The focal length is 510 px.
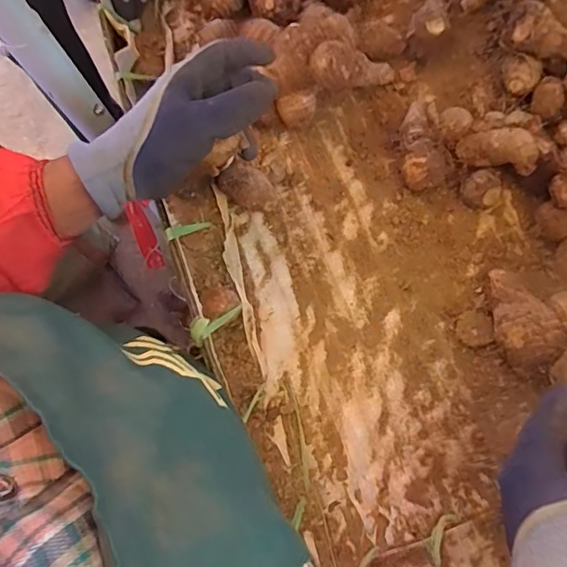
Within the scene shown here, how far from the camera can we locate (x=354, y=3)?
0.561m

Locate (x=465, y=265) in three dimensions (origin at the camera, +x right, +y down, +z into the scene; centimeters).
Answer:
(17.4, -1.8, 48.7)

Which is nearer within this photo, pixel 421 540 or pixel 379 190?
pixel 421 540

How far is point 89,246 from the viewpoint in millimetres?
1275

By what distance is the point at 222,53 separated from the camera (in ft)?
1.241

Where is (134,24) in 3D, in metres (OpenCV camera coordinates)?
(-0.161, -0.280, 0.549)

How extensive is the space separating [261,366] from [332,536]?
0.479ft

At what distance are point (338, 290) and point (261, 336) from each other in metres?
0.085

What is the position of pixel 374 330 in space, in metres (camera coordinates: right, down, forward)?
(0.082, 0.043, 0.463)

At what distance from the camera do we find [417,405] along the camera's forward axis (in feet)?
1.446

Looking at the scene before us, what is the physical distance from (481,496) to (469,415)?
0.211 feet

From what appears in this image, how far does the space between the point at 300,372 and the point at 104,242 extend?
1022mm

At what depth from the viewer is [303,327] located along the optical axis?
46.3 cm

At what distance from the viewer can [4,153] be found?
1.175 ft

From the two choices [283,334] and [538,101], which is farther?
[538,101]

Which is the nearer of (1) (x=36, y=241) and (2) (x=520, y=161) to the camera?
(1) (x=36, y=241)

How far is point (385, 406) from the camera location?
43.9 cm

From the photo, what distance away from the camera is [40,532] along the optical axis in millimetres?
179

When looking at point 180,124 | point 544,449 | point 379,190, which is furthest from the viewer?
point 379,190

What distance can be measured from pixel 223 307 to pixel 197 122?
15.3 cm

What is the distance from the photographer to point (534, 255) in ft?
1.597

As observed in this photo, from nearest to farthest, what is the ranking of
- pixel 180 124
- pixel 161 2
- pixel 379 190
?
pixel 180 124 < pixel 379 190 < pixel 161 2

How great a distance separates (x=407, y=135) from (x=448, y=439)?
28.7 centimetres
